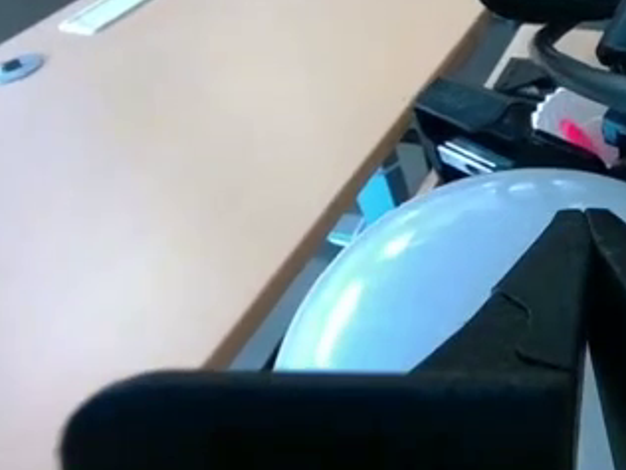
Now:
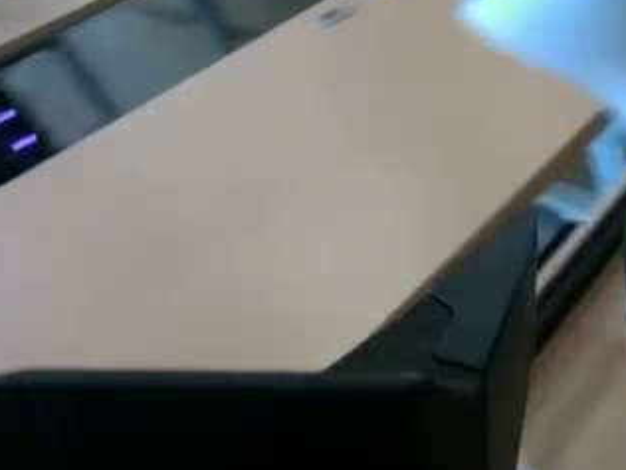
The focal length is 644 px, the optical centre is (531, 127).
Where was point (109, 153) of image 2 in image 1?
out of view
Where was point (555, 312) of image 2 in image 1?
hidden
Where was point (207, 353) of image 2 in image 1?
out of view
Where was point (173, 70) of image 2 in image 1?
out of view
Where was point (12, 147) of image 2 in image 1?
out of view
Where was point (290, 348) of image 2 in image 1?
out of view
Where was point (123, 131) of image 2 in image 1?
out of view
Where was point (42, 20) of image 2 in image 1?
out of view
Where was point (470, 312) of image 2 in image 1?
on the gripper
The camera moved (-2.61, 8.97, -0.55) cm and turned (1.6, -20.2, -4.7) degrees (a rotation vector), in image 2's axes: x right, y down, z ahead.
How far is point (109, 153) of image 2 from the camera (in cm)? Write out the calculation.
In image 1: out of view, so can't triangulate
Depth ≈ 90.2 cm
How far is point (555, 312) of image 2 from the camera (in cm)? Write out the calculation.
In image 1: hidden, so can't triangulate
Depth ≈ 44.7 cm
